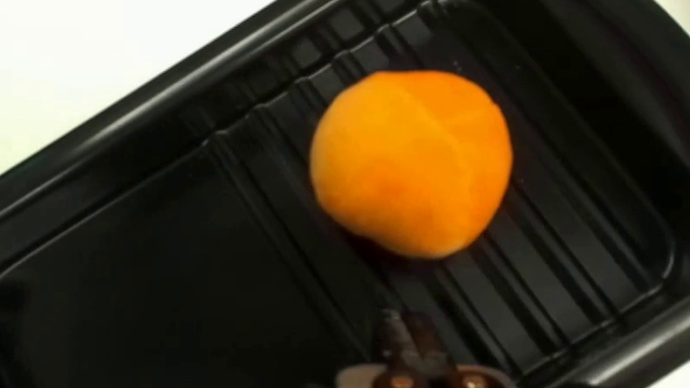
(1) Which half of the picture would contain the part of the black rectangular tray at (94, 332), right or left, after a flip that keeps the top and bottom edges where they are?
Solution: right
(2) Would turning the camera left swing it away from or toward the black rectangular tray at (94, 332)?
Solution: toward
